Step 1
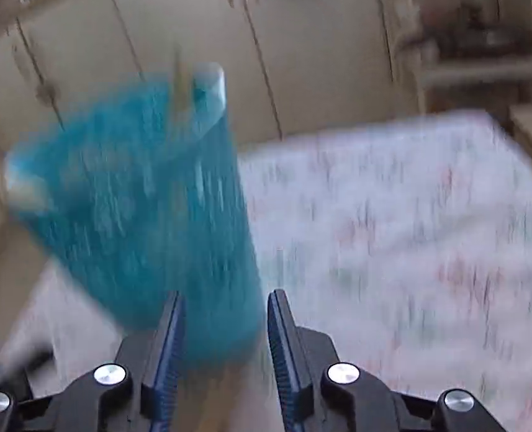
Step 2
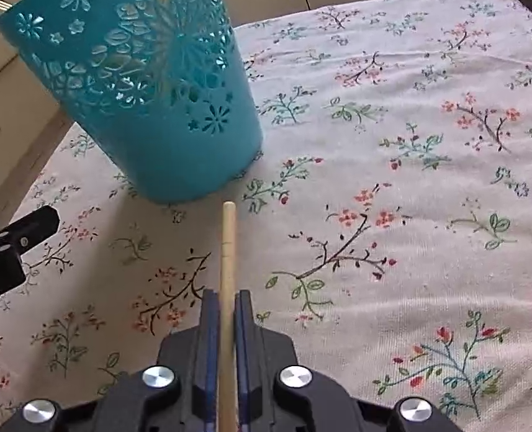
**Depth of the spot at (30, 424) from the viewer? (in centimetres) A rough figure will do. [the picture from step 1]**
Roughly 6 centimetres.

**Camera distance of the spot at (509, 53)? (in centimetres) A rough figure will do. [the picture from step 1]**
The depth is 70 centimetres.

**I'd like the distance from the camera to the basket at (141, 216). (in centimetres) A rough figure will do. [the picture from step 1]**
The camera is 16 centimetres from the basket at (141, 216).

